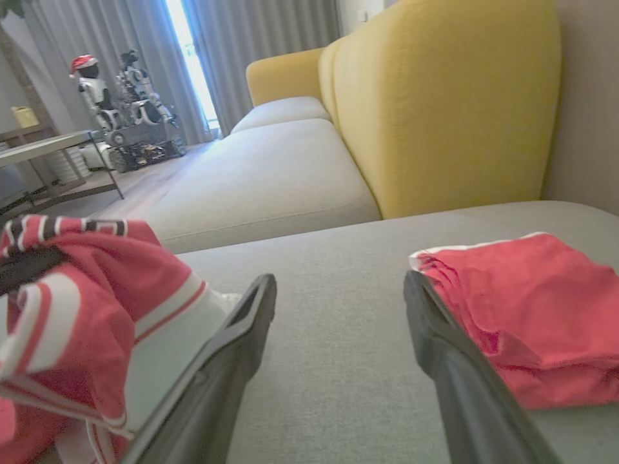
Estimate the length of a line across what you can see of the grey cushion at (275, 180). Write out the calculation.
True size: about 50.3 cm
Endpoints: (162, 199), (356, 167)
Apparent size = sqrt((356 - 162)^2 + (199 - 167)^2) = 197 px
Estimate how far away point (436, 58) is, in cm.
48.6
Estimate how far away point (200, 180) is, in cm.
87.0
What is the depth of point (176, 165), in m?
2.845
